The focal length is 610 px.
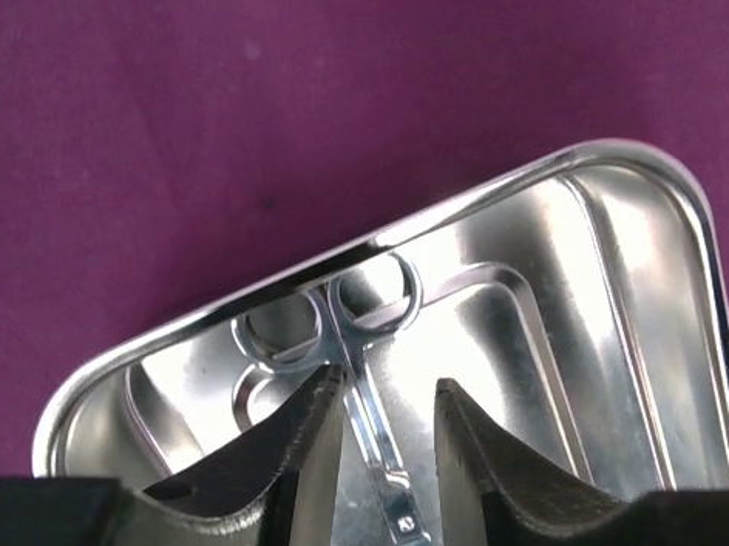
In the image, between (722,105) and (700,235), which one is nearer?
(700,235)

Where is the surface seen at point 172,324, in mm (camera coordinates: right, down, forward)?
(-47, 13, 149)

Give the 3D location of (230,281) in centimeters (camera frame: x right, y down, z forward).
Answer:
(-3.6, 0.2, 16.6)

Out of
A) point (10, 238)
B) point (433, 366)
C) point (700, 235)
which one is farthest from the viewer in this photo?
point (433, 366)

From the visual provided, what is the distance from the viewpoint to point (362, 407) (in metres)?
0.180

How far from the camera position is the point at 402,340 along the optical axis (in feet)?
0.580

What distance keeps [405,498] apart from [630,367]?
0.084 meters

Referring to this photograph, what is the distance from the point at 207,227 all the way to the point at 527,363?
0.103 m

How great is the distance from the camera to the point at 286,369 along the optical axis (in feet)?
0.568

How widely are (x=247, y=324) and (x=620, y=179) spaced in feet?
0.345

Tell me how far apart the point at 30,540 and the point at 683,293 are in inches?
6.13

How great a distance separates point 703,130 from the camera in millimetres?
175

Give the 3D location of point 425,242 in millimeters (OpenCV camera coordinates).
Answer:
(17, -8, 170)

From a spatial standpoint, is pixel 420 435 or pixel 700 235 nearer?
pixel 700 235

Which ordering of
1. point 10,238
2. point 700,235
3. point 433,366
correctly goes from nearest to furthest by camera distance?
point 700,235
point 10,238
point 433,366

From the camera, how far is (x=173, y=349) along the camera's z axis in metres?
0.167

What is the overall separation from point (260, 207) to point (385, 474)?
3.58 inches

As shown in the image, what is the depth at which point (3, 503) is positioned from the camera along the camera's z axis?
0.111ft

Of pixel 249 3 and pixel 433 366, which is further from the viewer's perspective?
pixel 433 366

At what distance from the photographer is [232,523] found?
0.153 feet

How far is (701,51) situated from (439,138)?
80 millimetres

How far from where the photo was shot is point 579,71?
16.6 cm

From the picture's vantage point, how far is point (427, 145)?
16.4 centimetres
